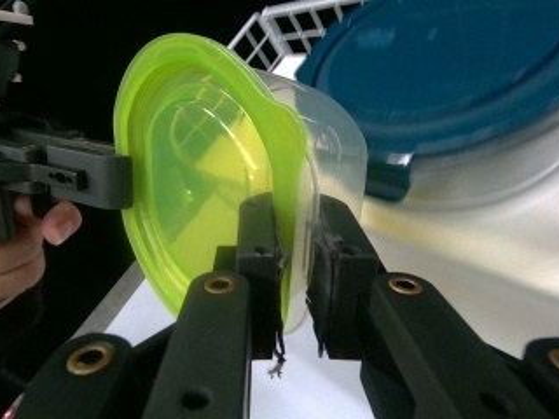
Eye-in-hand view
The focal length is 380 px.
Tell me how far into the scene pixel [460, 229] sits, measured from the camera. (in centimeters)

39.7

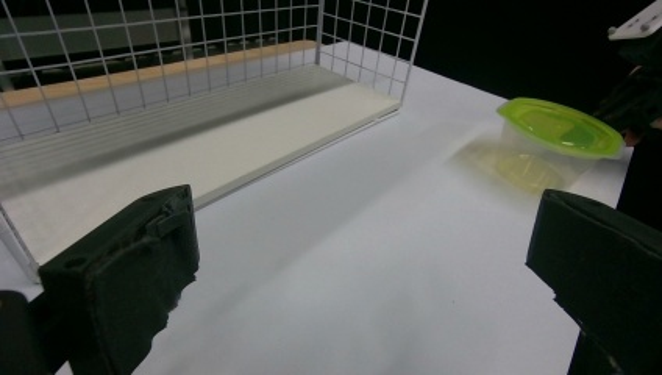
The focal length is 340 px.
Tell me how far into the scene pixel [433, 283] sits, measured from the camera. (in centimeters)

23.4

